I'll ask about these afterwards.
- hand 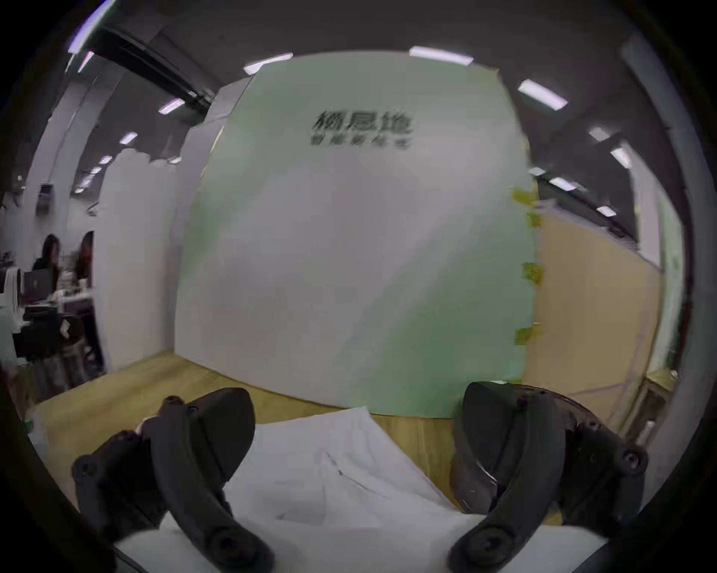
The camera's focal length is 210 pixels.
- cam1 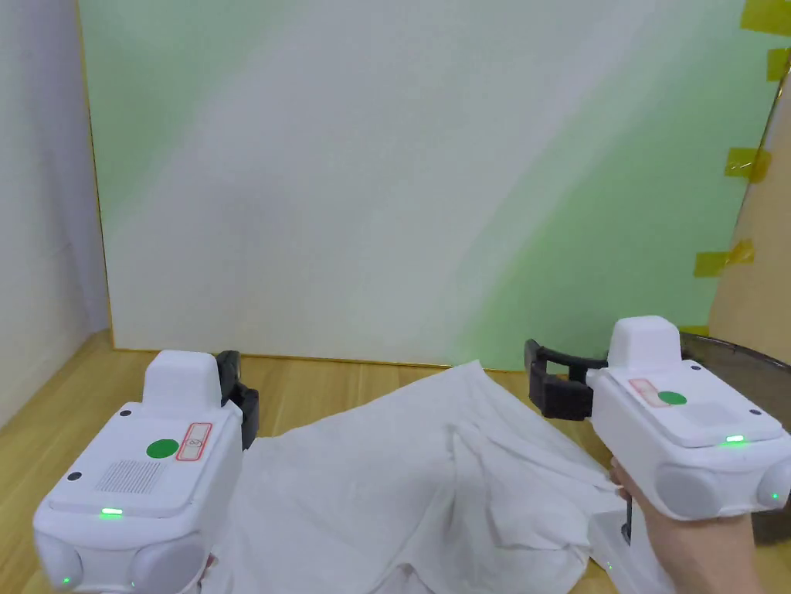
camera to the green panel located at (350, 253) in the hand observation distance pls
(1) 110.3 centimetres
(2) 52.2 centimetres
(2)
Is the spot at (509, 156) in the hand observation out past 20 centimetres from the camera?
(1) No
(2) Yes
(2)
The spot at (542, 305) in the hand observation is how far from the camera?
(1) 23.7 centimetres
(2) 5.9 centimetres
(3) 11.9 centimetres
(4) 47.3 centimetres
(4)
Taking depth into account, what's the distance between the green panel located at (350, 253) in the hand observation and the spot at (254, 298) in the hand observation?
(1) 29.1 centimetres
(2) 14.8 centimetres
(1)
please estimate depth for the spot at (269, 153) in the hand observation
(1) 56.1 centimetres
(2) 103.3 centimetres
(1)
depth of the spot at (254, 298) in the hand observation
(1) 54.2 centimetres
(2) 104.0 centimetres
(1)
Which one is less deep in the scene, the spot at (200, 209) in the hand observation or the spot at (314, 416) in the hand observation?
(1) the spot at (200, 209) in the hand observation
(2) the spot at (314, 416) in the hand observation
(2)
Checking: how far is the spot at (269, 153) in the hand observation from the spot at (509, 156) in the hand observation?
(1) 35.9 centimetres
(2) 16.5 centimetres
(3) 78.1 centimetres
(3)
